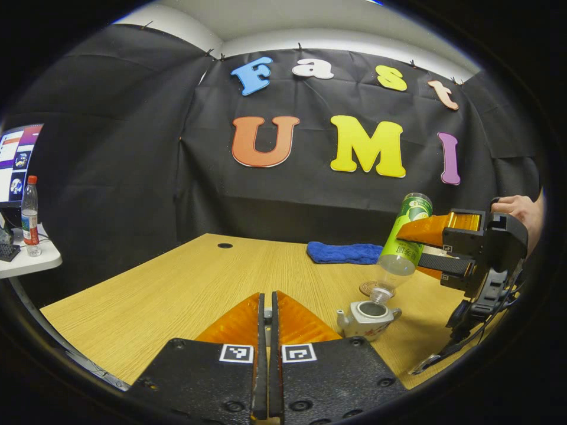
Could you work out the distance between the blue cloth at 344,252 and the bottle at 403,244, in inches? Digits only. 16.1
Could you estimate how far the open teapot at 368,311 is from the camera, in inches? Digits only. 8.2
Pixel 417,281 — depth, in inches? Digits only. 15.4
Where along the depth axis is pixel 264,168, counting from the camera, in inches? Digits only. 32.1
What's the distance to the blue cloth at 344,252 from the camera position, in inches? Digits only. 23.4
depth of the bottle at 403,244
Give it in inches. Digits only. 8.0
